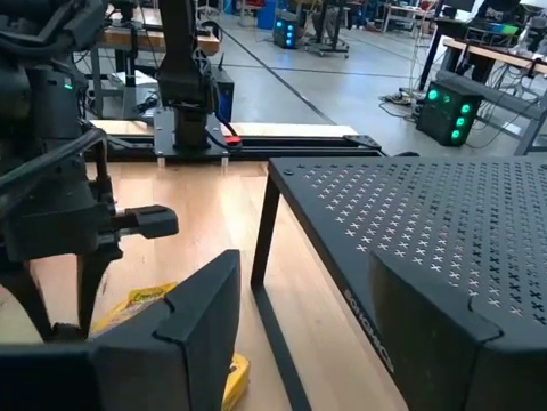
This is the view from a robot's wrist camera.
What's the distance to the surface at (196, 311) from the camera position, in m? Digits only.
0.069

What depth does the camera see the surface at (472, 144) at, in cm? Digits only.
330.8

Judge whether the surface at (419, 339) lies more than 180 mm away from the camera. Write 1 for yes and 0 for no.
0

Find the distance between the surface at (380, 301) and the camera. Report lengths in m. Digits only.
0.097

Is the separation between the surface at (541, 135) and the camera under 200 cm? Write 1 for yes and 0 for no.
0

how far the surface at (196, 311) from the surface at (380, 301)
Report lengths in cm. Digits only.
5.1

